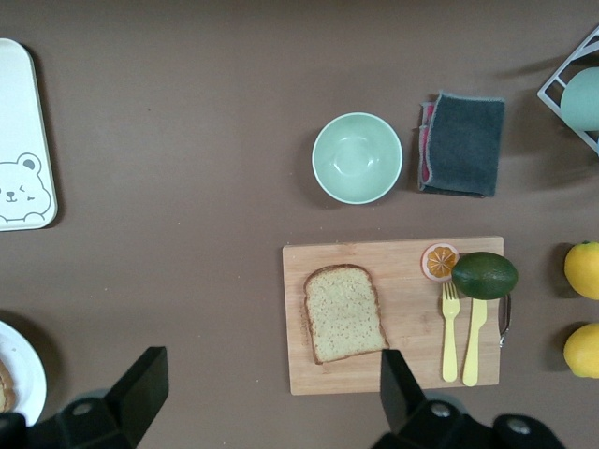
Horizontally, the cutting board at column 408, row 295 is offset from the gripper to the right.
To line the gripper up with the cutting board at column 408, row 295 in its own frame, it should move 17 cm right and 9 cm down.
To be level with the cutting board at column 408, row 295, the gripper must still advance 37 cm.
